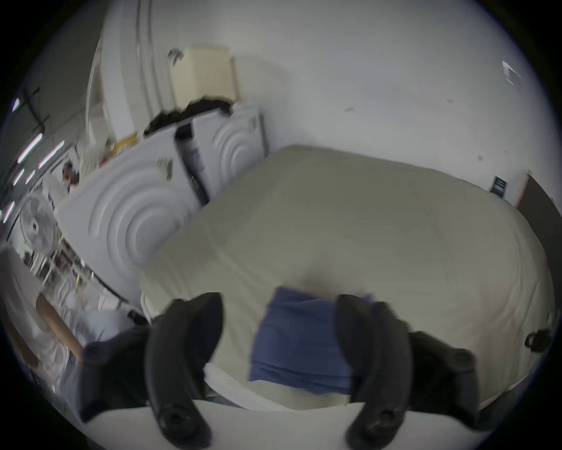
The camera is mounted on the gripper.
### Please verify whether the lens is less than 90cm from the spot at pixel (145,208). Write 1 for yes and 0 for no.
1

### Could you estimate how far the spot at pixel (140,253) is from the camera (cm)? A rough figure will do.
51cm

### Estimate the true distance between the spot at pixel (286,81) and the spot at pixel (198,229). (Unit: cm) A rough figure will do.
108cm

